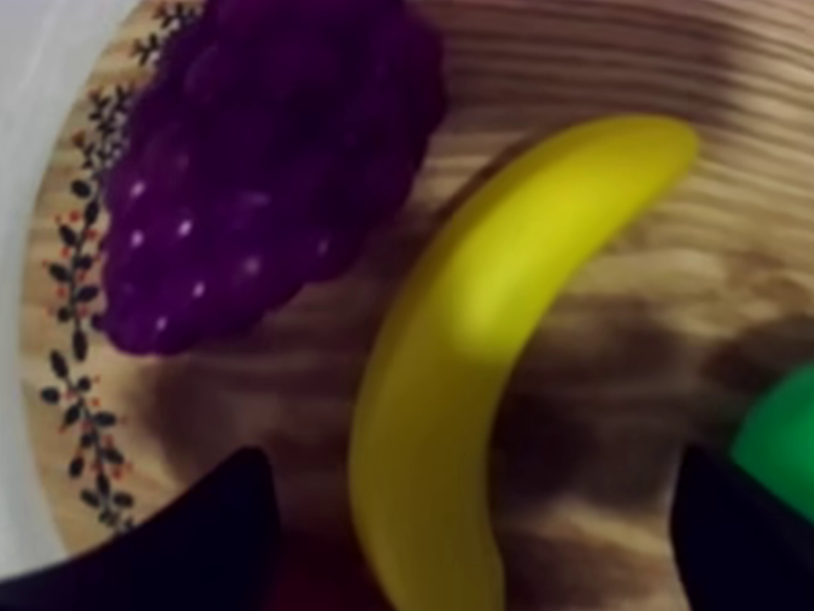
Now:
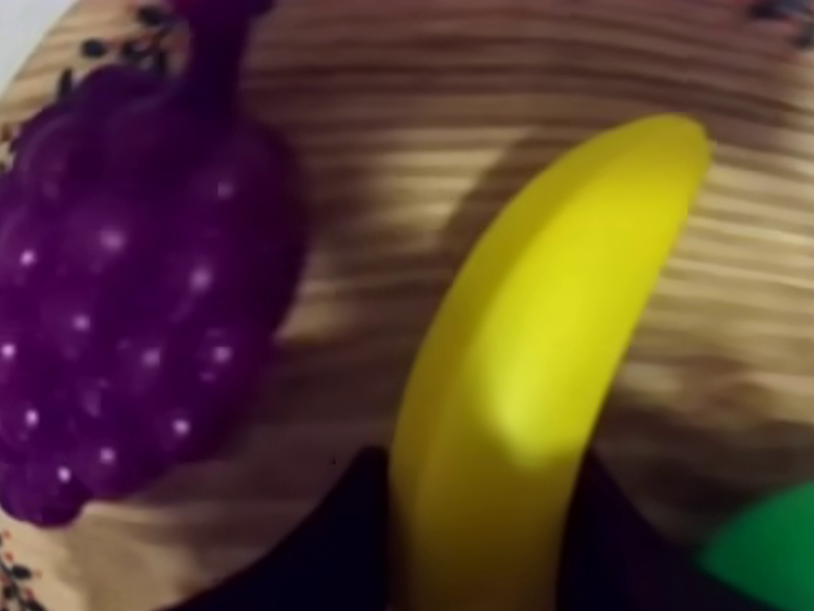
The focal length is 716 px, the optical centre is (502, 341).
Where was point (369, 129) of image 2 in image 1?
[490, 42]
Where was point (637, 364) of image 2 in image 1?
[691, 251]
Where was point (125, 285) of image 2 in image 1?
[303, 109]
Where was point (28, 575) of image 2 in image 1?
[112, 421]
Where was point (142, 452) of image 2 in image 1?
[280, 264]
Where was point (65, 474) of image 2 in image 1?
[198, 286]
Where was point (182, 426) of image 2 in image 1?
[321, 243]
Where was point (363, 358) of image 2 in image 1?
hidden
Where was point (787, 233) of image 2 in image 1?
out of view
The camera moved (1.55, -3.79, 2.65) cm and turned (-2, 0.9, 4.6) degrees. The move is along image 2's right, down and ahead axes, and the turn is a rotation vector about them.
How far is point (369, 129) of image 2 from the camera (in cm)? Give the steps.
Match in image 1: (490, 42)
Lens distortion: too large to triangulate
Estimated depth ≈ 14.2 cm
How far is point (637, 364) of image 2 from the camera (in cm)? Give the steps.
Match in image 1: (691, 251)
Lens distortion: small
Corrected for the turn = (691, 251) rotated by (2, -0.9, -4.6) degrees = (671, 211)
Disparity in y = 211 − 364 = -153 px
Pixels from centre = 211 − 341 = -130 px
Depth = (focal length × move down − pixels from centre × move ahead) / disparity = (716 × (-3.79) − (-130) × 2.65) / (-153) = (-2713.64 − (-344.5)) / (-153) = -2369.14 / (-153) = 15.5 cm
